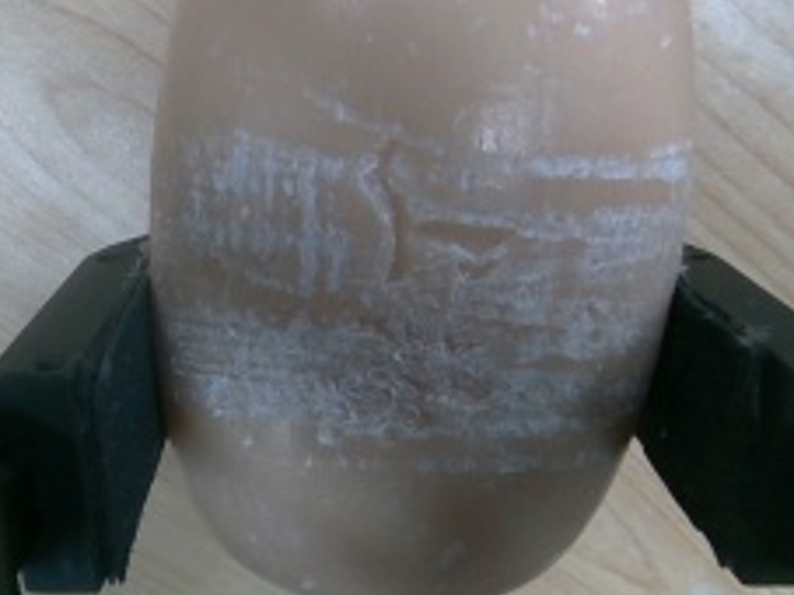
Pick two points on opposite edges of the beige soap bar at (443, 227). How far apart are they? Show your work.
Physical size ≈ 5.2 cm
Edges: (152, 227), (683, 227)
Apparent size = 683 − 152 = 531 px
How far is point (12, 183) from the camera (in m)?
0.118
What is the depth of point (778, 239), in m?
0.122
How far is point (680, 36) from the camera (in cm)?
6.9
